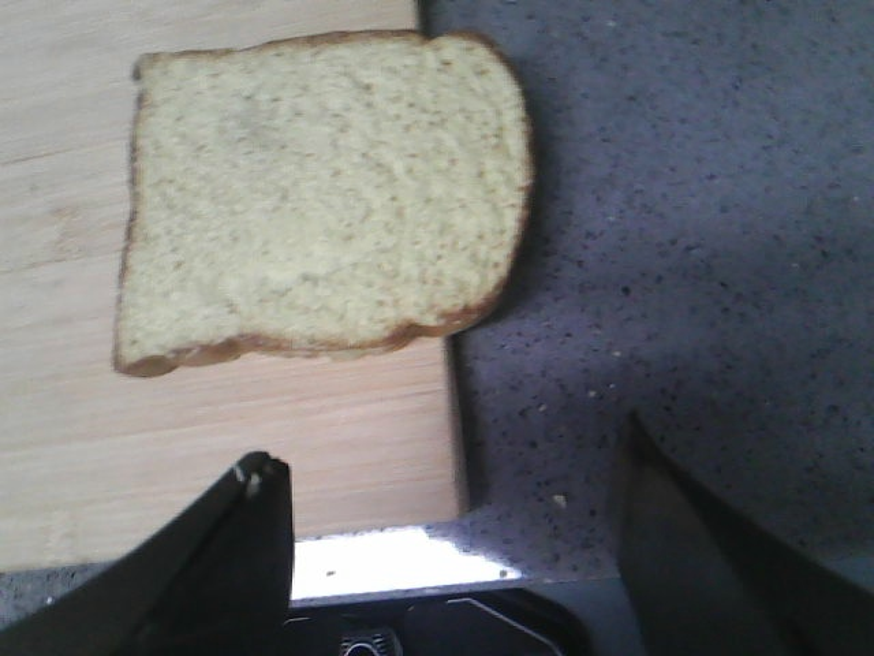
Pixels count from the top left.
left or right from the gripper to the light wooden cutting board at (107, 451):
left
